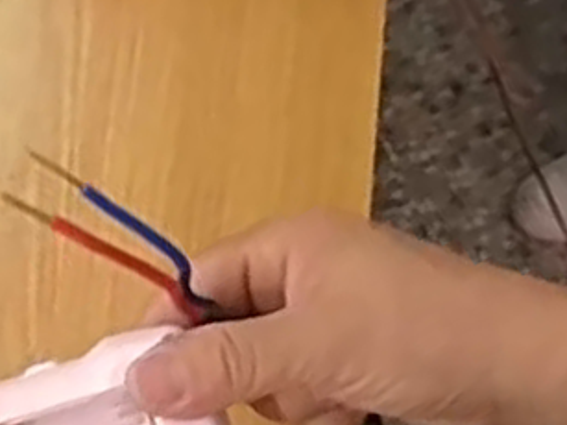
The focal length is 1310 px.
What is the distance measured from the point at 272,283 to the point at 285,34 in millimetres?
239

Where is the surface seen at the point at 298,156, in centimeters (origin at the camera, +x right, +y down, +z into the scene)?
(0.7, -2.4, 56.4)

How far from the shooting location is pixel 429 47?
51.85 inches

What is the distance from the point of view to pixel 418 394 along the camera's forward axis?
0.346 metres

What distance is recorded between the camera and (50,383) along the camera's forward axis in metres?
0.349

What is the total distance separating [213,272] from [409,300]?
0.189 ft

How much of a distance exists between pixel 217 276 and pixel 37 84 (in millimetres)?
246

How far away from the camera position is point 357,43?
0.579 meters

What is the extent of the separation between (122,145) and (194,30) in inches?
2.43

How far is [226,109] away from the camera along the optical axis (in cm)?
57.4

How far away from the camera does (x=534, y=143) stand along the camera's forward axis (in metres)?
1.277

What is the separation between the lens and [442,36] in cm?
131.4

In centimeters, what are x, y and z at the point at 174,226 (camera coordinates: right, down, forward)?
(-4.6, 0.6, 55.6)

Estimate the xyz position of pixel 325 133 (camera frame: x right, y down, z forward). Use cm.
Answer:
(1.8, -3.3, 56.8)

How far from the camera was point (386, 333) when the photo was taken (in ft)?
1.119

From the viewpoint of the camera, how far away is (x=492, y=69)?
50.94 inches

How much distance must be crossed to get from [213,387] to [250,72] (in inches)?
10.43
